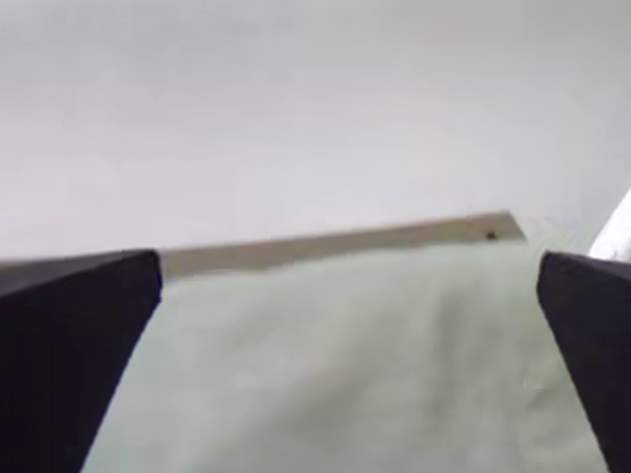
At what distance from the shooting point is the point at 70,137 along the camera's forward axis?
0.37m

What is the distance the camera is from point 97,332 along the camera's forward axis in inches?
3.47

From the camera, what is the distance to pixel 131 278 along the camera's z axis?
98mm

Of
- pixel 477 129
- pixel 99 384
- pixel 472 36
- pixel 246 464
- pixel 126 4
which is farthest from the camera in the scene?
pixel 477 129

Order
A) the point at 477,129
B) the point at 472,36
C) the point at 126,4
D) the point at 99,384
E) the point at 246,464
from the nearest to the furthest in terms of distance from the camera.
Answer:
the point at 99,384
the point at 246,464
the point at 126,4
the point at 472,36
the point at 477,129

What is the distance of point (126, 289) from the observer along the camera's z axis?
0.10m

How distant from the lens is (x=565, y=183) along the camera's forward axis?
0.54 m

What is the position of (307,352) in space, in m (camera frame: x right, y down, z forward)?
(-0.004, 0.048, 0.252)

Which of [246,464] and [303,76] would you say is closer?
[246,464]

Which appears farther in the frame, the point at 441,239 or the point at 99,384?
the point at 441,239

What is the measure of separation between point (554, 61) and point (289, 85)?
0.21 meters

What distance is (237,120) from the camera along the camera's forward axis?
1.289ft

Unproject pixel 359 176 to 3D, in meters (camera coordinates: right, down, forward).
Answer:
(0.032, -0.044, 0.452)

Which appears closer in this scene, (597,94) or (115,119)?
(115,119)

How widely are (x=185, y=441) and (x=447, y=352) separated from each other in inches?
4.19

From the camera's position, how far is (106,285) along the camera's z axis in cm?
8.9

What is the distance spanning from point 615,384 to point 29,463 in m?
0.08

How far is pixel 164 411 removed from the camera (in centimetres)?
22.7

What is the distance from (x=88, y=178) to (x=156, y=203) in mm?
52

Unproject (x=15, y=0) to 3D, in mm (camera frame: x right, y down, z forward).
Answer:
(-171, -124, 298)

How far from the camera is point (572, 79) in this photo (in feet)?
1.47

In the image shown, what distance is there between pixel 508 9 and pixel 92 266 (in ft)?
1.23

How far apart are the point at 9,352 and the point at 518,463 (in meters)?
0.18
